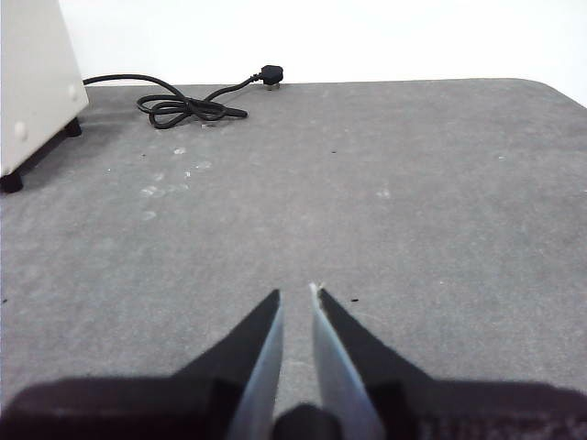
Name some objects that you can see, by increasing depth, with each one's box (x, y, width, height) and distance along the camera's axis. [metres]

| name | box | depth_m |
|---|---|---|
| white metal box | [0, 0, 88, 176] | 0.444 |
| black power cord | [83, 65, 200, 64] | 0.573 |

